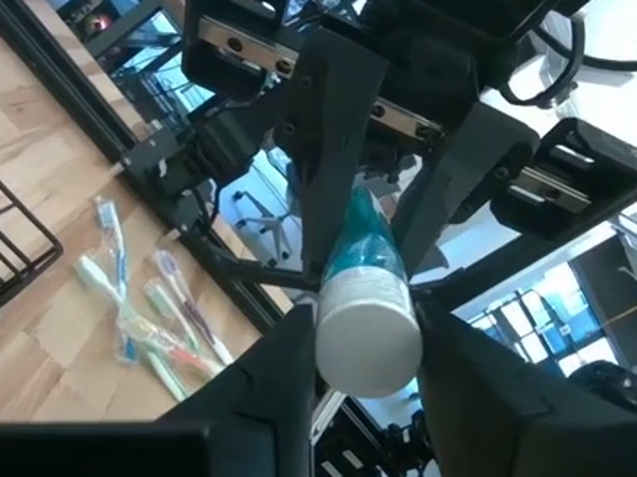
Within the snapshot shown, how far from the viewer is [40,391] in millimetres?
329

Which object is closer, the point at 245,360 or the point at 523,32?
the point at 245,360

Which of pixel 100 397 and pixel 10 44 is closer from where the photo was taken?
pixel 100 397

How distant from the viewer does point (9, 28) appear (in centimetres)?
53.7

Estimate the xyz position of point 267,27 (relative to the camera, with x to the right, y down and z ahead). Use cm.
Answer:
(-1.9, -8.1, 18.0)

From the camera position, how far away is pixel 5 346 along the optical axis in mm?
325

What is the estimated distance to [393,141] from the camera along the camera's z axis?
19.8 cm

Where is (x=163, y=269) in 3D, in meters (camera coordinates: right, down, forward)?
(-0.179, 0.036, 0.551)

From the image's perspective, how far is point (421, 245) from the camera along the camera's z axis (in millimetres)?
153

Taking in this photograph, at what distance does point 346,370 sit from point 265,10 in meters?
0.140

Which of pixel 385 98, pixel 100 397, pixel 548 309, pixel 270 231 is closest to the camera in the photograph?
pixel 385 98

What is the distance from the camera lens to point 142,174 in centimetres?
59.6

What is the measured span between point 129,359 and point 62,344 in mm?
68

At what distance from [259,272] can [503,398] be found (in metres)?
0.617

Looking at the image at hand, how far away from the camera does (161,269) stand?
55.2 cm

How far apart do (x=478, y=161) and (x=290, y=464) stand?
0.418 ft

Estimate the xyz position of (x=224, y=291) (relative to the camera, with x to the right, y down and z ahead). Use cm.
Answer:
(-13.1, 7.5, 66.9)

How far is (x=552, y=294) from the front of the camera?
14.337ft

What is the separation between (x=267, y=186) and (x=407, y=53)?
3.620 metres

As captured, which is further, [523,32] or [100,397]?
[100,397]

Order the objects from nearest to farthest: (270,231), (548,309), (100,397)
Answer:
(100,397) < (270,231) < (548,309)

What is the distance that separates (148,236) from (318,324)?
0.519m

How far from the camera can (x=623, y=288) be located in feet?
13.985
